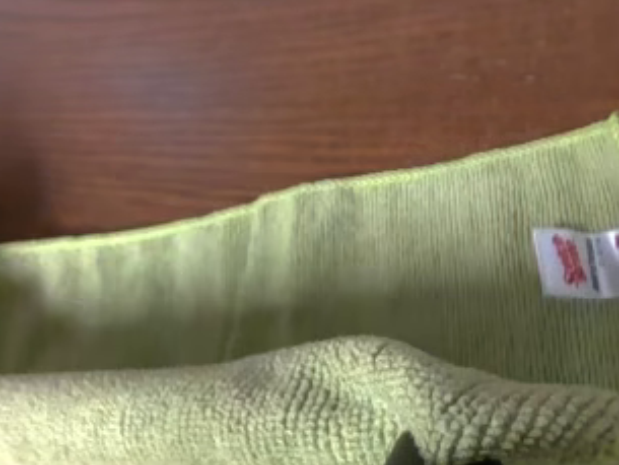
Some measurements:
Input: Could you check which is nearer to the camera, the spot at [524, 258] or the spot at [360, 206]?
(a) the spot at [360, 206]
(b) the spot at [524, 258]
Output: b
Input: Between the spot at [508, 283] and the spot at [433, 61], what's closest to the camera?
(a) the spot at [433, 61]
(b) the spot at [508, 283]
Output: b
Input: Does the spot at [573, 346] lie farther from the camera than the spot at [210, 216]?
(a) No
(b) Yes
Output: a
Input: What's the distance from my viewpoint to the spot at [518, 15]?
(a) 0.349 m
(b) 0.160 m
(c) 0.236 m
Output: c
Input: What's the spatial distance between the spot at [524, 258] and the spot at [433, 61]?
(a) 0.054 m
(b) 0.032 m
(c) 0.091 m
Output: c
